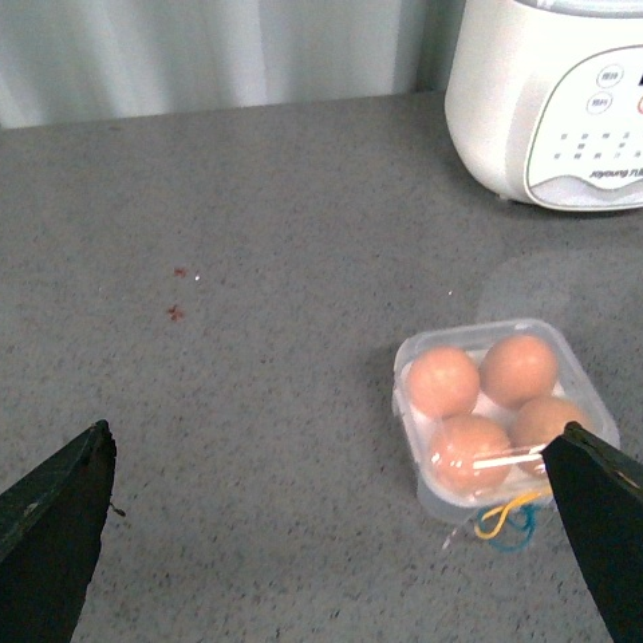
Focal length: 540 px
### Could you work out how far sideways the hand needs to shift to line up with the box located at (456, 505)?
right 3.3 in

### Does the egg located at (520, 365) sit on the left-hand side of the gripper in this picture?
nope

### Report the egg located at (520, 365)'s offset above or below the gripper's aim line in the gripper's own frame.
down 3.9 in

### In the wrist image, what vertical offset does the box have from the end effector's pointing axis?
down 5.9 in

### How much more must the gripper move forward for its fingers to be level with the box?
4.6 in

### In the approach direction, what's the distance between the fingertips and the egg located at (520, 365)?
6.9 in

